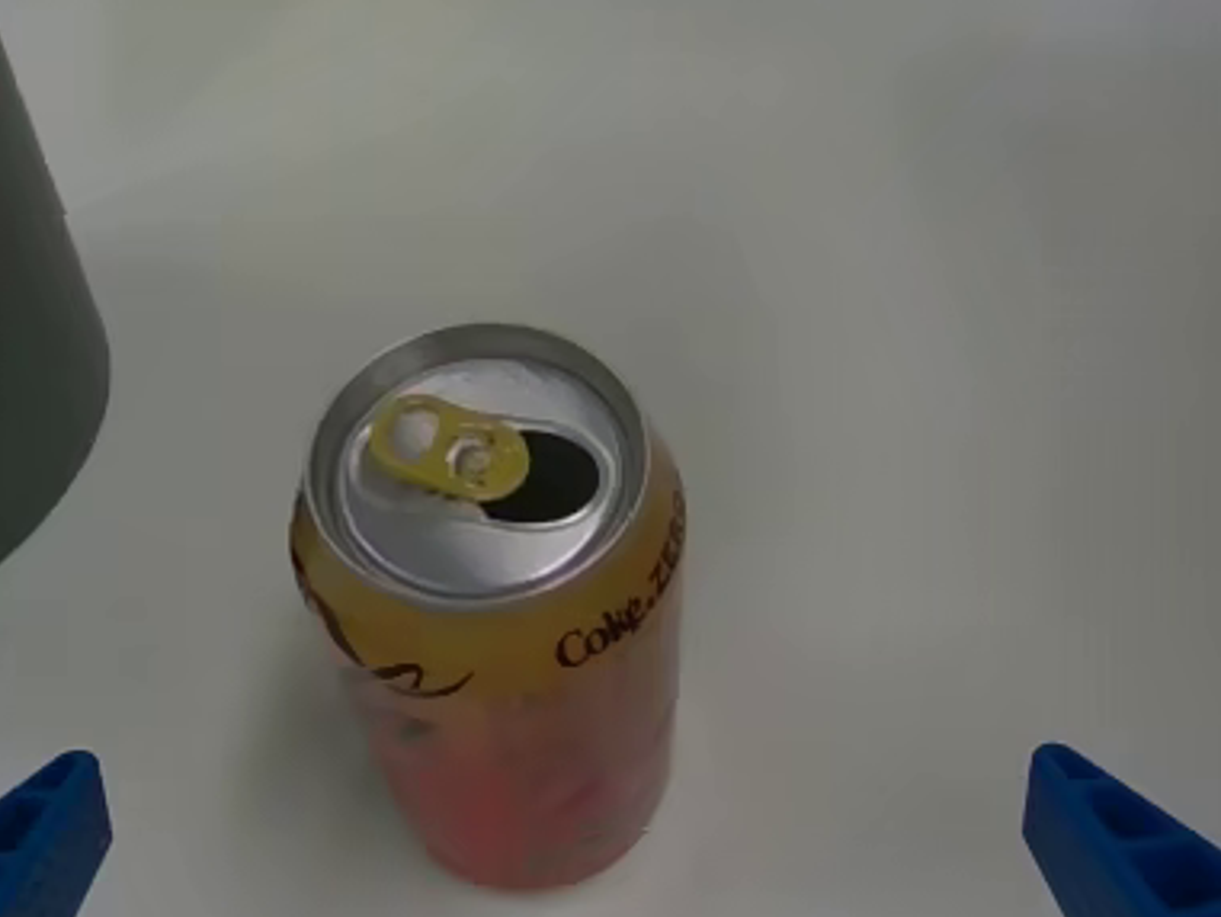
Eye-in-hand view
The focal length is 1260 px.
A grasp on the can requires a jaw opening of about 2 inches.
